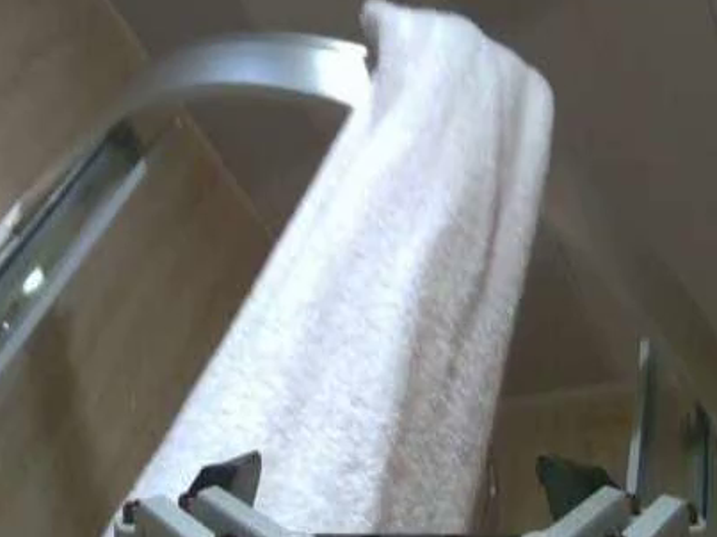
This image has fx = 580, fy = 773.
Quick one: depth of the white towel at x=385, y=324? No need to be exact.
approx. 12 inches

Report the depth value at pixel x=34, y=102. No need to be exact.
approx. 39 inches

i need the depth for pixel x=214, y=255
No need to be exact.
approx. 47 inches

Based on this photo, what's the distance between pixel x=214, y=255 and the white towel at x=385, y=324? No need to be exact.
approx. 37 inches

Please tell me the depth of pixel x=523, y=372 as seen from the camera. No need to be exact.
approx. 46 inches

